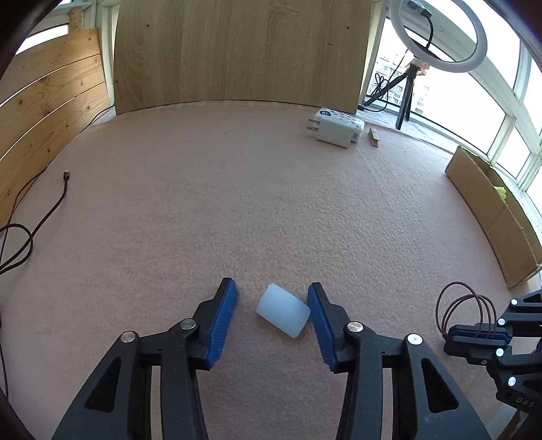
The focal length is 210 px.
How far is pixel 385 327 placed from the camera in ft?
0.374

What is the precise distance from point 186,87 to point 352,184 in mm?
373

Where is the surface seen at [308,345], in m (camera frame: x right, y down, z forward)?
(0.021, 0.066, 0.106)

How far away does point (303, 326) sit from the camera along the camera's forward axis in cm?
10.8

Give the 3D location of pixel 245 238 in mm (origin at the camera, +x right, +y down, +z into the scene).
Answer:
(-19, 6, 149)

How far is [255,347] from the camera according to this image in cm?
10.3

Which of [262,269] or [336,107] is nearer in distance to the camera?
[262,269]

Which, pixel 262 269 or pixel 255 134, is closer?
pixel 262 269

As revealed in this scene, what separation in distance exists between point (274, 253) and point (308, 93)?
37.1cm

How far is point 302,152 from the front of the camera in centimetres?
23.5

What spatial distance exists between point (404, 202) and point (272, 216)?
0.154 meters

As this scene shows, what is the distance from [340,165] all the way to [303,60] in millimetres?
272

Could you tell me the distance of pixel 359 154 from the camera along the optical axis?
25.4 centimetres

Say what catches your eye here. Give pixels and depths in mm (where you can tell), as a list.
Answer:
- pink carpet (271, 203): 175 mm
- ring light (437, 34)
- wooden clothespin (373, 137): 284 mm
- wooden panel (237, 50)
- small white cylinder (282, 315): 110 mm
- cardboard box (491, 217)

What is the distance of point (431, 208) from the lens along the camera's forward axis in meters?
0.203

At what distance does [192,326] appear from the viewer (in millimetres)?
74

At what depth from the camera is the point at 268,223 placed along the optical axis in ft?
0.527

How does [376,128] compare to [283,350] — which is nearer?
[283,350]
